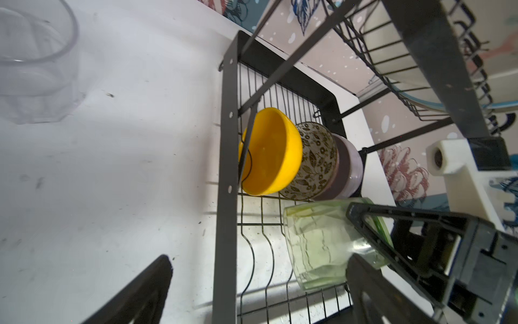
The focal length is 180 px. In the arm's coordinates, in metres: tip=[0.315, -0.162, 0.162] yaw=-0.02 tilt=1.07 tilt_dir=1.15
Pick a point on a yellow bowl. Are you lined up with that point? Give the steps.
Yellow bowl: pixel (267, 145)
Spot straight below the gripper: (177, 261)
Gap right in the picture ≈ 0.086 m
Gap up in the picture ≈ 0.141 m
Picture right, in the arm's axes = (cos(yaw), sin(yaw)) = (cos(-0.02), sin(-0.02)) = (1.000, -0.020)
Picture up, in the arm's axes = (-sin(yaw), cos(yaw)) = (0.020, 1.000)
Move = gap right × picture right + gap up × picture up = 0.086 × (1.000, -0.020) + 0.141 × (0.020, 1.000) = (0.089, 0.139) m
Target = tip + move = (0.315, -0.162) + (0.089, 0.139) = (0.404, -0.023) m
Distance to move = √(0.089² + 0.139²) = 0.165 m
Lined up (within 0.02 m)? 0.165 ≥ 0.02, so no
